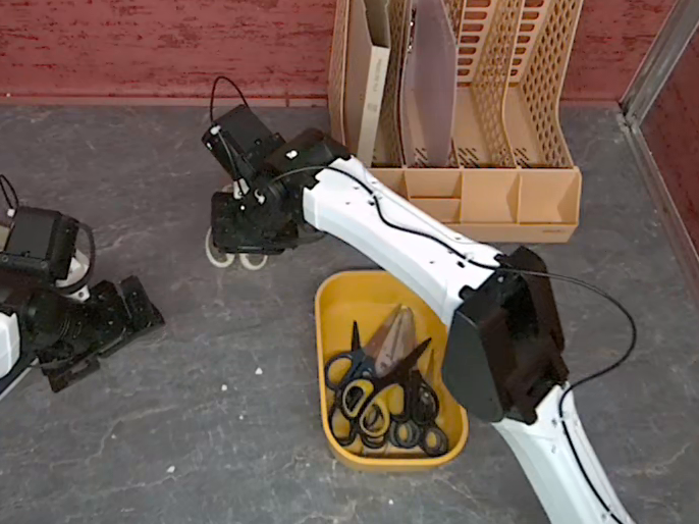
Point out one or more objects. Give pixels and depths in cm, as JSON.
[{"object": "translucent purple document folder", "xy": [430, 126], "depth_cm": 119.0}]
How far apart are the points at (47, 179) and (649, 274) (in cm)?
89.1
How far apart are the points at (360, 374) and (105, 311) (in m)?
0.334
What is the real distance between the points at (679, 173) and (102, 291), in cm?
92.6
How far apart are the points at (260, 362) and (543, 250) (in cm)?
44.2
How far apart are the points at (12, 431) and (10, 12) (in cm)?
61.3
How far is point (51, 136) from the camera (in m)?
1.189
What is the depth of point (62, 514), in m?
0.826
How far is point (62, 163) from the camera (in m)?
1.154
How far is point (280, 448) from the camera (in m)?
0.877
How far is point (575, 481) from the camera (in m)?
0.627
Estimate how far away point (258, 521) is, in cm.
82.7
